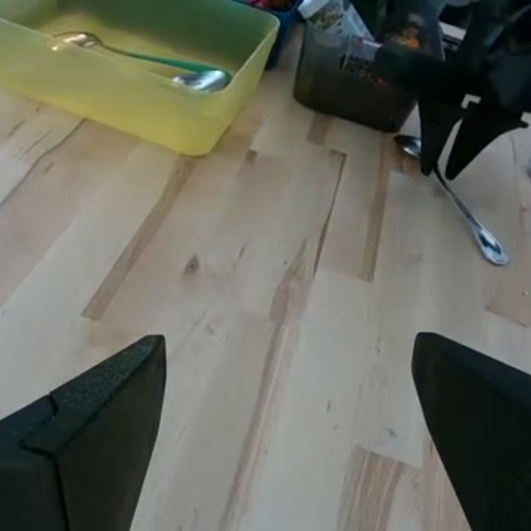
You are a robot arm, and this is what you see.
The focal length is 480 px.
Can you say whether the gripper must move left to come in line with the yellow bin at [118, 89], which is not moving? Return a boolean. true
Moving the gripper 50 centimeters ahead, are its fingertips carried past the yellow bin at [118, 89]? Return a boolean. true
